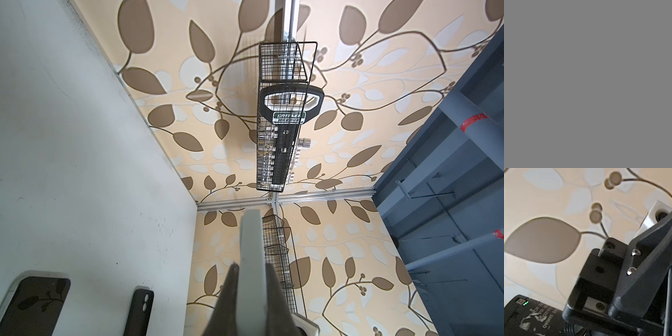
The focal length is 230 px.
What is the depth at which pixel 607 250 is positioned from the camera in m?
0.183

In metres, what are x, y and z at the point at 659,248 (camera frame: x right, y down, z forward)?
(0.041, -0.002, 0.133)

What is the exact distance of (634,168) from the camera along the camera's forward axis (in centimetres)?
53.3

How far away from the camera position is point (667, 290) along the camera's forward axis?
137 mm

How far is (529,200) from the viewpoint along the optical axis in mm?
576

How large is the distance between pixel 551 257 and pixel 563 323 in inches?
14.35

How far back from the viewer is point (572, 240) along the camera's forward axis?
572 millimetres

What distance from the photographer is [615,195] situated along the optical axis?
546 mm

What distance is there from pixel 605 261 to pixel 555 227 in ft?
1.322

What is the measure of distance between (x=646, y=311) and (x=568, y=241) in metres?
0.440

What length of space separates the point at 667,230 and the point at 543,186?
45.1 cm

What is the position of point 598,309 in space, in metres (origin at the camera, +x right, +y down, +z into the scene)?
(0.007, 0.036, 0.160)

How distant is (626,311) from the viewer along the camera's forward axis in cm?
14.2

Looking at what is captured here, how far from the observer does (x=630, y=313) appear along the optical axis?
14.2 cm

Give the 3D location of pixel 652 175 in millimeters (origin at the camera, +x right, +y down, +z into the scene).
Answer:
(142, -168, 528)

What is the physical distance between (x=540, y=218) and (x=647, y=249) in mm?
432

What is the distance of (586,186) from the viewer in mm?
554
